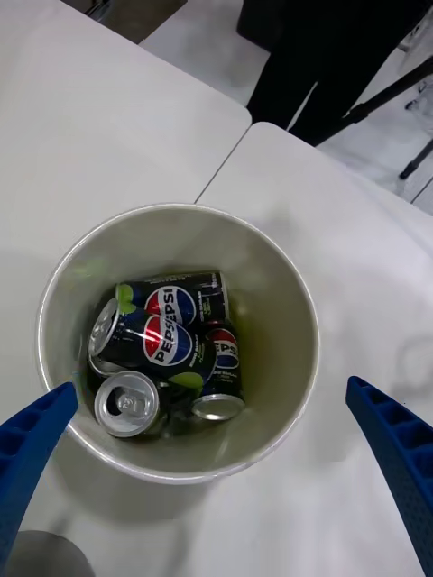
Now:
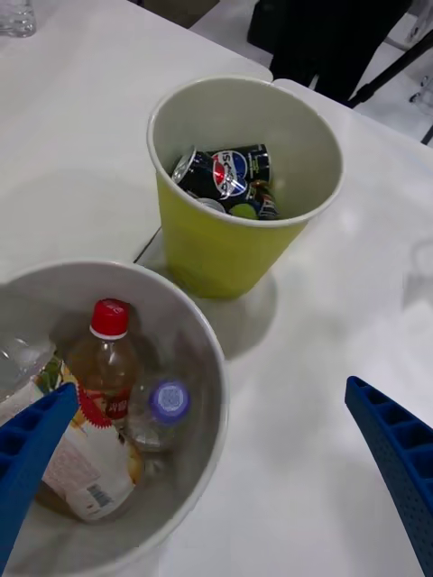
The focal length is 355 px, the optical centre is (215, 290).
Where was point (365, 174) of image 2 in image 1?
[352, 251]
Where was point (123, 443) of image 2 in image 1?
out of view
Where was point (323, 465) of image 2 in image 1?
out of view
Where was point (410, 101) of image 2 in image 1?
[406, 108]
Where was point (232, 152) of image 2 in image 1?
[176, 289]
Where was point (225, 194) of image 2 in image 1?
[161, 364]
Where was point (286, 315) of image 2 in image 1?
hidden
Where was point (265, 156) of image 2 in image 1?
[220, 293]
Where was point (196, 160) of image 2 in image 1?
[120, 324]
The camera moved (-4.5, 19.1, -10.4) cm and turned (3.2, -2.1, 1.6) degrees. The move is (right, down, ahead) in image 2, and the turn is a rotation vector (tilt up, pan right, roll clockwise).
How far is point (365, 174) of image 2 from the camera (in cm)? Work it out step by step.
In image 1: (352, 251)
Lens distortion: small
Without the rotation = (352, 251) rotated by (-3.2, 2.1, -1.6) degrees = (366, 267)
Parallax in y = 267 − 174 = 93 px
Pixels from centre = 267 − 290 = -23 px
Depth = (focal length × move down − pixels from centre × move ahead) / parallax = (355 × 19.1 − (-23) × (-10.4)) / 93 = (6780.5 − 239.2) / 93 = 6541.3 / 93 = 70.3 cm
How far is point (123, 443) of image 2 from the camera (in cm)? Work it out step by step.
In image 1: out of view, so can't triangulate
Depth ≈ 29.1 cm
